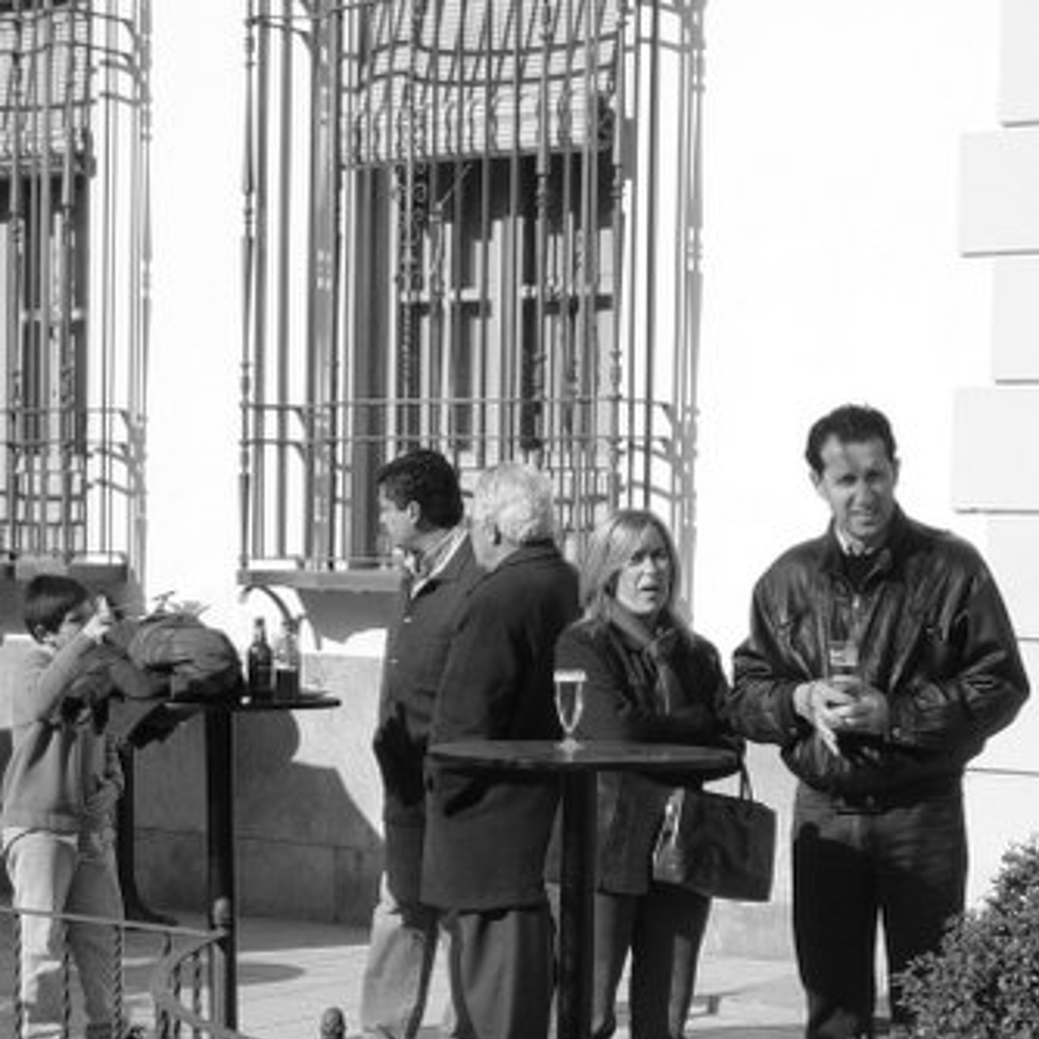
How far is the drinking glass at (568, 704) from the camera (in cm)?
1064.4
